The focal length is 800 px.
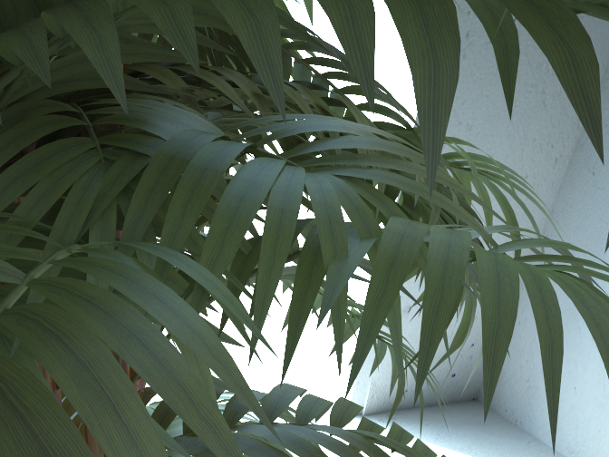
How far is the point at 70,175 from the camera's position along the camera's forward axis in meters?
0.30

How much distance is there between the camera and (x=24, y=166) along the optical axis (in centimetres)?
30

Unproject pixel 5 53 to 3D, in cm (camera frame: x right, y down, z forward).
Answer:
(-11, -6, 28)

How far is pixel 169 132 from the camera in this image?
1.11 ft

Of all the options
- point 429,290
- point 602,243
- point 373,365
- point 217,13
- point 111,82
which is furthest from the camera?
point 602,243

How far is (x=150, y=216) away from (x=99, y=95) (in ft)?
0.44

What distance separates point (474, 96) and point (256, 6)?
1.67 meters

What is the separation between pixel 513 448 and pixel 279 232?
2099 millimetres

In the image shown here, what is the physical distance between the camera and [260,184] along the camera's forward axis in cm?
30

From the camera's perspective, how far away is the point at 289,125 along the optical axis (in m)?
0.37

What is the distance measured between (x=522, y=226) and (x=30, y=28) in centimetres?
201

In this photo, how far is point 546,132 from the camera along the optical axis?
75.9 inches

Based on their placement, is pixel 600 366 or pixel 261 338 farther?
pixel 600 366

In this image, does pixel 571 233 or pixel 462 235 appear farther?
pixel 571 233

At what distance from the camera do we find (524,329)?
230 cm

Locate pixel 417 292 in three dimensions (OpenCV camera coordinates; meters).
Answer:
(0.31, 0.17, 2.21)

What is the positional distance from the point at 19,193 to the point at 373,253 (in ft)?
0.43

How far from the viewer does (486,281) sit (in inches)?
10.2

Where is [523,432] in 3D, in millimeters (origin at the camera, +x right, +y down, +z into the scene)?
(627, 582, 2325)

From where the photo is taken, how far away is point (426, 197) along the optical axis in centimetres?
32

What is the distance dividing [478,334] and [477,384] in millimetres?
260

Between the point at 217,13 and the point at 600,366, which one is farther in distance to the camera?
the point at 600,366

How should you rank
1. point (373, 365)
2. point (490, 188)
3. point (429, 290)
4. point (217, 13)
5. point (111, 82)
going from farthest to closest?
point (373, 365), point (490, 188), point (217, 13), point (429, 290), point (111, 82)
